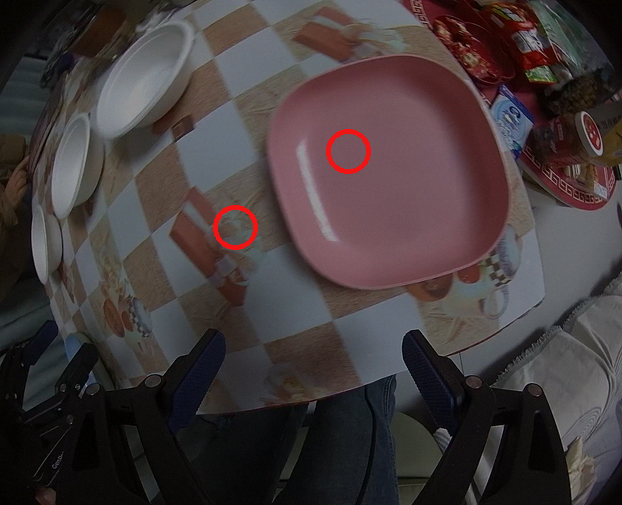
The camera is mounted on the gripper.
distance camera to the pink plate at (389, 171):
125 mm
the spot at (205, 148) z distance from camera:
144 mm
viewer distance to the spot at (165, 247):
165 mm
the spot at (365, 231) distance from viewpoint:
136 mm
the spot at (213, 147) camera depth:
143 mm
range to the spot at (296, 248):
148 mm
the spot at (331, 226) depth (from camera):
140 mm
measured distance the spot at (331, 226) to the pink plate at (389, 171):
47 mm
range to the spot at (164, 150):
149 mm
